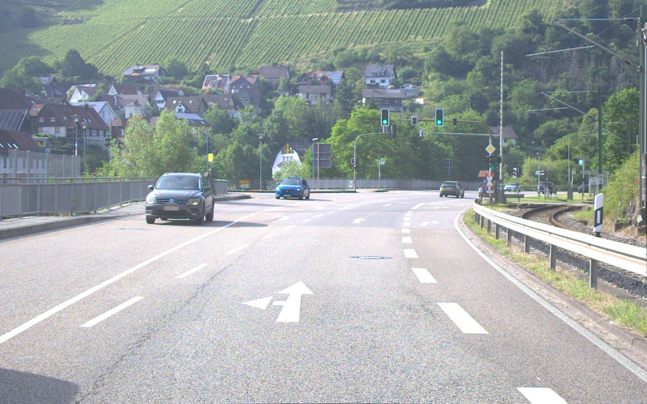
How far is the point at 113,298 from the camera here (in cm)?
1476

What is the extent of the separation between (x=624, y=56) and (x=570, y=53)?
5.94ft

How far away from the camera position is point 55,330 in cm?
1148

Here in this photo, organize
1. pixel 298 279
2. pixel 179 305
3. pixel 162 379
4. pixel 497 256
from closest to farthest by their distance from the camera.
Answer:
pixel 162 379 < pixel 179 305 < pixel 298 279 < pixel 497 256

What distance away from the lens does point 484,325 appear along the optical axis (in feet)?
41.6

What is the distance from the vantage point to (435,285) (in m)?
17.4

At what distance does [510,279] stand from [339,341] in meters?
8.21

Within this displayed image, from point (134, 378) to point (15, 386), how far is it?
940 mm

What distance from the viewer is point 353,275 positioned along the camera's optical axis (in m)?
19.0

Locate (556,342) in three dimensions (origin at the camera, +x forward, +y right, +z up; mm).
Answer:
(11314, 2303, -1408)

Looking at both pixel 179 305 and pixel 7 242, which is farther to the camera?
pixel 7 242

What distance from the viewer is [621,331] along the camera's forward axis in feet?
38.8

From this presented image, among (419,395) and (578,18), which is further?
(578,18)

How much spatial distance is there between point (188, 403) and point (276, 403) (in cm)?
62

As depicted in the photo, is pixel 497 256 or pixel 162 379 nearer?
pixel 162 379

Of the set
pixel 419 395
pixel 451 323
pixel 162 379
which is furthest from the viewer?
pixel 451 323

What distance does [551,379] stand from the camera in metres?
9.17

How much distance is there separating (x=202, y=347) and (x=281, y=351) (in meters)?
0.76

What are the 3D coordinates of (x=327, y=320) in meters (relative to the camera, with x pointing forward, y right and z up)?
(12.87, 0.07, -1.35)

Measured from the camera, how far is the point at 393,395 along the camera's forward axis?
27.6ft

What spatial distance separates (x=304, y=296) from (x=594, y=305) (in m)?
3.75

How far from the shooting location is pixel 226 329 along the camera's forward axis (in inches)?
468

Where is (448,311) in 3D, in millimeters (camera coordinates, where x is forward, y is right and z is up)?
(13874, 1525, -1360)
